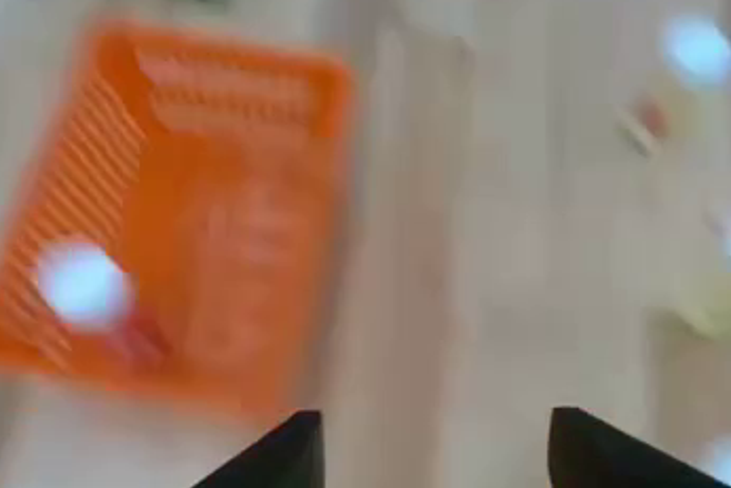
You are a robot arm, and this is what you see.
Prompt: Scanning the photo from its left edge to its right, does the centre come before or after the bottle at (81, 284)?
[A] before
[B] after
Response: [B]

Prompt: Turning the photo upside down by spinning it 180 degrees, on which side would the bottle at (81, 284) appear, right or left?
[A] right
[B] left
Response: [A]

